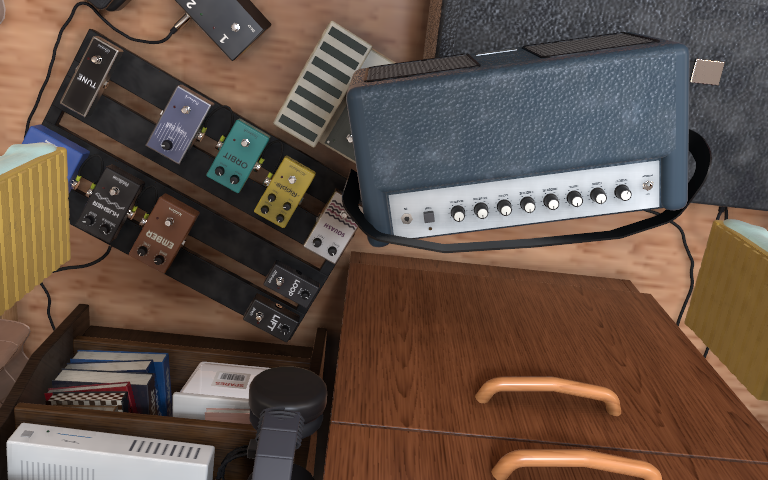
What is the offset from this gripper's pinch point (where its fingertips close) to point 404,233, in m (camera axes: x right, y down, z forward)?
(0.023, -0.007, 0.642)

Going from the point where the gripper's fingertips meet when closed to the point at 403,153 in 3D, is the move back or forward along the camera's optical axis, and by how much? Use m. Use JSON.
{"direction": "forward", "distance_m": 0.597}

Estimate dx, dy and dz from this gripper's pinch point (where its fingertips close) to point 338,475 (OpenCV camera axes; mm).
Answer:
(-46, 232, 501)

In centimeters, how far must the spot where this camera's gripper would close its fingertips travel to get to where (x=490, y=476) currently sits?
58.8

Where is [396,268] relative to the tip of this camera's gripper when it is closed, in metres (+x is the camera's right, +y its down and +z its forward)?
(0.020, 0.049, 1.021)

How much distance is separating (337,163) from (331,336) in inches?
13.61

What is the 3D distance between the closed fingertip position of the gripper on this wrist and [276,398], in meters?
0.606

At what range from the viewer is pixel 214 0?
113.8 centimetres

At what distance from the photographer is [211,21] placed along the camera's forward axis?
114.5cm

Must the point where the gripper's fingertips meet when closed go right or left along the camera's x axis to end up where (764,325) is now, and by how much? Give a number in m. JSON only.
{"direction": "right", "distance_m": 0.089}

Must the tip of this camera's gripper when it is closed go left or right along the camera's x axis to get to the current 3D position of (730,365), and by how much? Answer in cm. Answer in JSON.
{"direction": "right", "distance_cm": 8.6}

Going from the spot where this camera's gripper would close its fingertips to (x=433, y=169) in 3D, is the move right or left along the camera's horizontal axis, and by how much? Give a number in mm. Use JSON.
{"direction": "right", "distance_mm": 54}

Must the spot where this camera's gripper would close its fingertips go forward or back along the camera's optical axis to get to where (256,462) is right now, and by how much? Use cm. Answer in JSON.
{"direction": "forward", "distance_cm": 50.5}

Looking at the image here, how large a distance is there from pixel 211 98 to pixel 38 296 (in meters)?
0.524

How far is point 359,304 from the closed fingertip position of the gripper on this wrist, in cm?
87.7

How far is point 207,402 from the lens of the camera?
1180 mm

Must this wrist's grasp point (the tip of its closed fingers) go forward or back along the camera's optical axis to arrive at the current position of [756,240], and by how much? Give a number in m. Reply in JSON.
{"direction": "back", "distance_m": 0.020}

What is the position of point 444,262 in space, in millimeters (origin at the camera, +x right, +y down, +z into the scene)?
(112, 42, 1322)

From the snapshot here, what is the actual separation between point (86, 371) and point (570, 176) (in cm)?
89.2

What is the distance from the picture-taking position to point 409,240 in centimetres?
81.1
